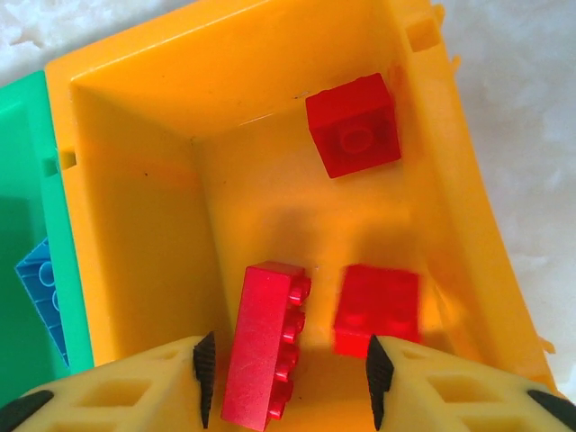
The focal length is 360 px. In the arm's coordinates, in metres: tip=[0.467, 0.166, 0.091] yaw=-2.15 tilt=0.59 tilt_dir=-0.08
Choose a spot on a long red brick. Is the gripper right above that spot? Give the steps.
Long red brick: pixel (265, 342)
Where the gripper would land: (338, 303)
Gap right in the picture ≈ -0.023 m
Gap up in the picture ≈ -0.010 m
Picture right, in the arm's axes = (cos(yaw), sin(yaw)) = (cos(-2.15), sin(-2.15)) = (-0.547, -0.837)
Picture up, in the arm's axes = (-sin(yaw), cos(yaw)) = (0.837, -0.547)
Move = gap right × picture right + gap up × picture up = -0.023 × (-0.547, -0.837) + (-0.010) × (0.837, -0.547) = (0.004, 0.025) m
Target = tip + move = (0.467, 0.166) + (0.004, 0.025) = (0.471, 0.191) m
Length of the move = √(0.004² + 0.025²) = 0.025 m
Lined up (within 0.02 m)? 0.025 ≥ 0.02, so no
